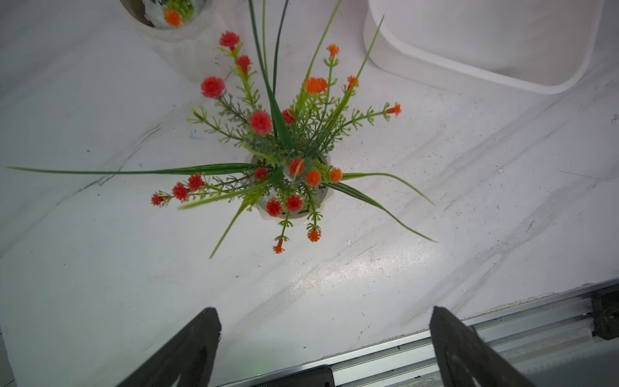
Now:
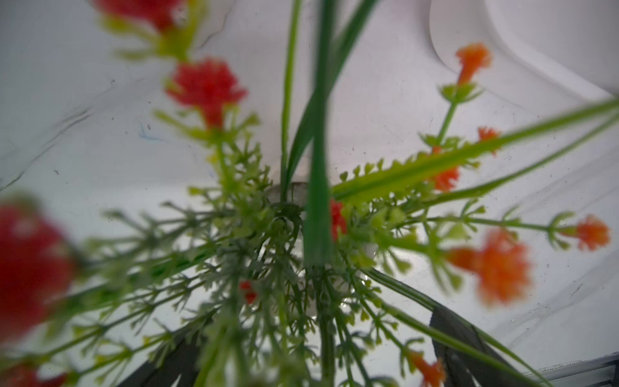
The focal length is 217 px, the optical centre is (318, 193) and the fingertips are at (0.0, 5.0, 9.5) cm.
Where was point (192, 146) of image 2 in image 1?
[221, 140]
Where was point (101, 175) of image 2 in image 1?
[167, 164]
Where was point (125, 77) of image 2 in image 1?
[181, 102]
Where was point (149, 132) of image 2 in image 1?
[195, 134]
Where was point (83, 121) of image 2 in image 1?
[157, 131]
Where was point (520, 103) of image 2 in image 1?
[441, 86]
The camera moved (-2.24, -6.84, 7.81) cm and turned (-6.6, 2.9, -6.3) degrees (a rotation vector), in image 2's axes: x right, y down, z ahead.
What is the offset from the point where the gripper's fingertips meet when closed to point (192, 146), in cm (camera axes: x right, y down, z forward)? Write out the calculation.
Same point in image 1: (221, 140)
Lens distortion: small
Without the rotation = (221, 140) rotated by (6.6, -2.9, 6.3) degrees = (212, 99)
Parallax in y = 99 − 146 = -47 px
Pixels from centre = 99 − 193 = -94 px
Depth = (focal length × move down − pixels from centre × move ahead) / parallax = (217 × (-6.84) − (-94) × 7.81) / (-47) = (-1484.28 − (-734.14)) / (-47) = -750.14 / (-47) = 16.0 cm
Right of the camera ≈ -9.3 cm
Down from the camera ≈ -3.2 cm
Offset = (right, down, depth) − fingertips = (-9.3, -3.2, 16.0) − (0.0, 5.0, 9.5) = (-9.3, -8.2, 6.5) cm
Between the fingers? no
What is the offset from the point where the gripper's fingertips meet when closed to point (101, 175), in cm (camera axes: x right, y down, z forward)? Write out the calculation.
Same point in image 1: (167, 164)
Lens distortion: small
Without the rotation = (167, 164) rotated by (6.6, -2.9, 6.3) degrees = (151, 118)
Parallax in y = 118 − 175 = -57 px
Pixels from centre = 118 − 193 = -75 px
Depth = (focal length × move down − pixels from centre × move ahead) / parallax = (217 × (-6.84) − (-75) × 7.81) / (-57) = (-1484.28 − (-585.75)) / (-57) = -898.53 / (-57) = 15.8 cm
Right of the camera = (x − centre x) × depth / focal length = (101 − 318) × 15.8 / 217 = -15.8 cm
Down from the camera = (y − centre y) × depth / focal length = (175 − 193) × 15.8 / 217 = -1.3 cm
Offset = (right, down, depth) − fingertips = (-15.8, -1.3, 15.8) − (0.0, 5.0, 9.5) = (-15.8, -6.3, 6.3) cm
Between the fingers? no
